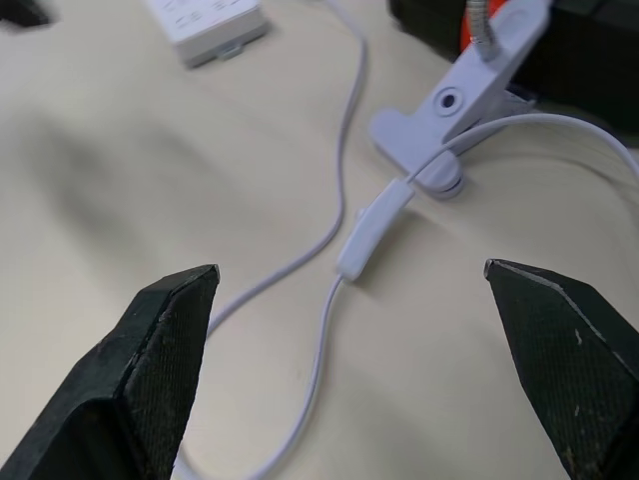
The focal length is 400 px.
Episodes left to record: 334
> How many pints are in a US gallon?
There are 8 US pints in a US gallon.
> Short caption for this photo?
Gripper above a pale cord and clip
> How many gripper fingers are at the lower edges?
There are two gripper fingers, one on each side.
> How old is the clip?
I can't tell the clip's age from a photo.
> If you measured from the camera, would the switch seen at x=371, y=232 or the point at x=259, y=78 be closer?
switch seen at x=371, y=232
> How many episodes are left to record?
There are 334 episodes left to record.
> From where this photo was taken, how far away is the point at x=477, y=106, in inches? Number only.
8.7
